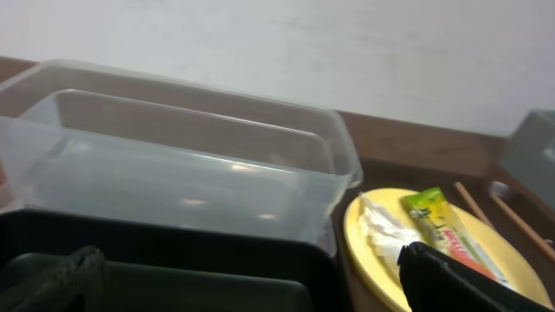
fingertip-to-yellow plate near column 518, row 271 distance: 35.3cm
